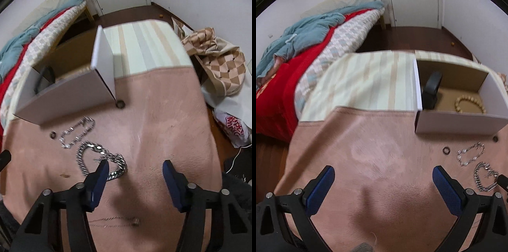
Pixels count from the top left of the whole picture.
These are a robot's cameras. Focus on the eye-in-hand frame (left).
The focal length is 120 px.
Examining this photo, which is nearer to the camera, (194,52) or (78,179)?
(78,179)

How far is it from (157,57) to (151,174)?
18.6 cm

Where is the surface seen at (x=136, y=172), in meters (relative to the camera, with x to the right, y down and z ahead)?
(0.012, 0.055, 0.134)

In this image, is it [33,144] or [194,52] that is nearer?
[33,144]

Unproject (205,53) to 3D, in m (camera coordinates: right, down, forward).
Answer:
(0.373, -0.364, 0.404)

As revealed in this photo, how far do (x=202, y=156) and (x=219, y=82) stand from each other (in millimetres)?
413

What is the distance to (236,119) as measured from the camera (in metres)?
0.327

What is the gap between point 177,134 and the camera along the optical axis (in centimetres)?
13.6

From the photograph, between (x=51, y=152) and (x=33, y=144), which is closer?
(x=51, y=152)

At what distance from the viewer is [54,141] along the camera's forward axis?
0.590 ft

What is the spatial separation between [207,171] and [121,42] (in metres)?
0.286

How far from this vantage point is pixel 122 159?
14.3 centimetres

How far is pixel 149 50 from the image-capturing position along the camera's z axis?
0.189 m

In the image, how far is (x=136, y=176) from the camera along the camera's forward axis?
0.434 feet

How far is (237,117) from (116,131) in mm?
504

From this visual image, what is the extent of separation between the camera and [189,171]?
0.119m

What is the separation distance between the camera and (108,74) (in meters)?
0.153
